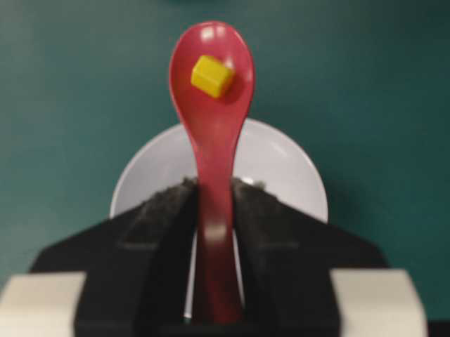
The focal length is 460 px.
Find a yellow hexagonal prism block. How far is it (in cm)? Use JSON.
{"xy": [211, 76], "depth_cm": 16.7}
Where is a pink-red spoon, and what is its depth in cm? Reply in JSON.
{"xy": [215, 147], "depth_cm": 15.8}
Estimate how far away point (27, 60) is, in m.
0.49
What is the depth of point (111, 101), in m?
0.46
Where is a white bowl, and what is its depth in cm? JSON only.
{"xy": [281, 168], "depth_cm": 35.1}
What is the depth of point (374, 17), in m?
0.48
